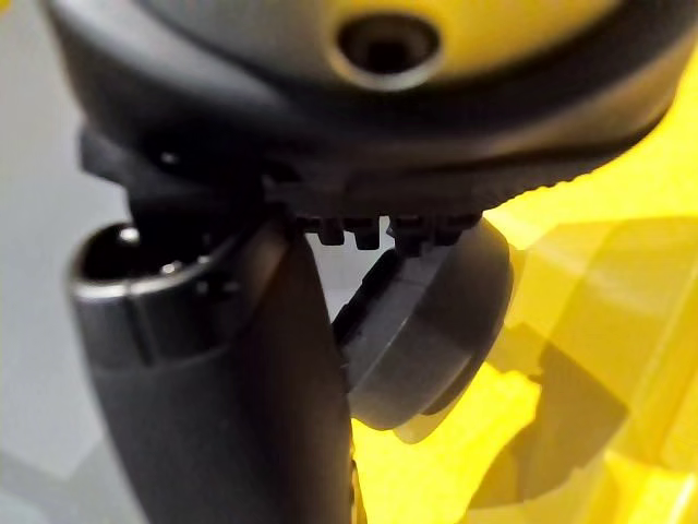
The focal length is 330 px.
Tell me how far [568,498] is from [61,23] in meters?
0.190

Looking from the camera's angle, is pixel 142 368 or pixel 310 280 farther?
pixel 310 280

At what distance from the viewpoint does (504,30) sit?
4.3cm

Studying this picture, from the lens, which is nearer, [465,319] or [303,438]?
[303,438]

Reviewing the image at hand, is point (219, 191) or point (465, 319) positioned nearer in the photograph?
point (219, 191)

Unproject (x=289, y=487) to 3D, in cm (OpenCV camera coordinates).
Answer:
(-1.2, 4.0, 6.0)

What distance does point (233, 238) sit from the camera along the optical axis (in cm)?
5.1

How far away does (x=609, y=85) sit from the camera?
49 mm

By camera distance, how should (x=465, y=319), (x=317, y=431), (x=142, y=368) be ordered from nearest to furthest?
(x=142, y=368)
(x=317, y=431)
(x=465, y=319)

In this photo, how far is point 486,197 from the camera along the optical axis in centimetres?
6.9

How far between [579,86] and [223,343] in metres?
0.064

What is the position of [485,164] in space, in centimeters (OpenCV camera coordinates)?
(2.3, -1.8, 5.8)

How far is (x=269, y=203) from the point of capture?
0.201ft

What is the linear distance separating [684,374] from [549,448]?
5.8 cm

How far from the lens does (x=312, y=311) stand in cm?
6.8

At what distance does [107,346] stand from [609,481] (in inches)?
6.37

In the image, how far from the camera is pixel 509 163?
0.193ft

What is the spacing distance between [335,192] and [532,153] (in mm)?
36

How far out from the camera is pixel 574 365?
5.79 inches

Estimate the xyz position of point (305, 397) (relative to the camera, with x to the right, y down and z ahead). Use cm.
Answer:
(-0.9, 2.5, 6.3)

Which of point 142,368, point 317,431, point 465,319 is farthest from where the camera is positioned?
point 465,319

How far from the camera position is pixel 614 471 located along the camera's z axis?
0.394 ft
